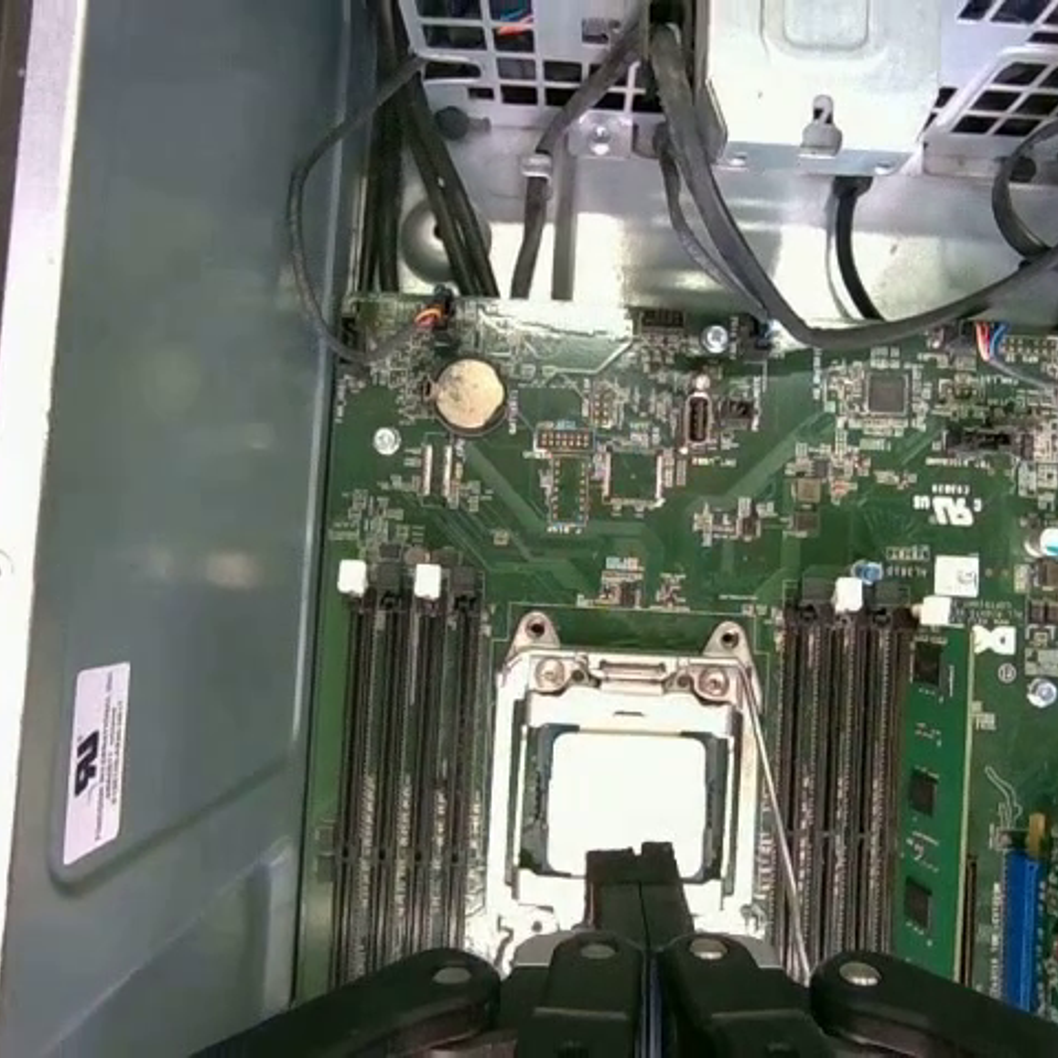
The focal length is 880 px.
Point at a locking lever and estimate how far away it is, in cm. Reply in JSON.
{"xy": [779, 816], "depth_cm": 24.4}
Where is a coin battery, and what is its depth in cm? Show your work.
Position in the image: (466, 393)
Endpoints: (446, 364), (492, 426)
Span in pixels = √((492 - 446)² + (426 - 364)²) = 77 px
Physical span ≈ 2.2 cm
Depth = focal length · physical span / span in pixels = 880 · 2.2 / 77 = 25.1 cm
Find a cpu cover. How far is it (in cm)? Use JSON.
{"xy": [620, 679], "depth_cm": 24.6}
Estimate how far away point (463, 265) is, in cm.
26.8
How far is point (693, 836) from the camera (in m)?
0.241
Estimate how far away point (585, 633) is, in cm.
25.2
